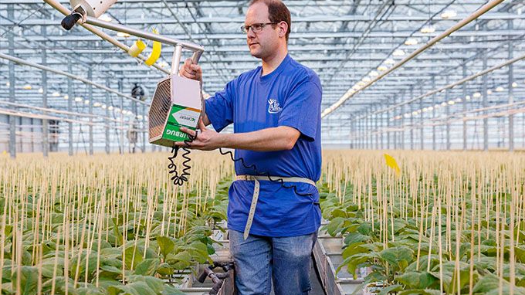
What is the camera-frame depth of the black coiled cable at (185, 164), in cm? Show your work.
Edge pixels: (185, 133), (181, 186)
Physical size across the line of sight ≈ 20.3 cm
Size in pixels = √((185 − 181)² + (186 − 133)²) = 53 px
Focal length ≈ 670 px
Depth = focal length × physical size ÷ size in pixels = 670 × 20.3 ÷ 53 = 256.6 cm
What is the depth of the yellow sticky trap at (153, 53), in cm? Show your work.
Edge pixels: (159, 42), (149, 65)
Physical size across the line of sight ≈ 9.8 cm
Size in pixels = √((159 − 149)² + (65 − 42)²) = 25 px
Depth = focal length × physical size ÷ size in pixels = 670 × 9.8 ÷ 25 = 262.6 cm
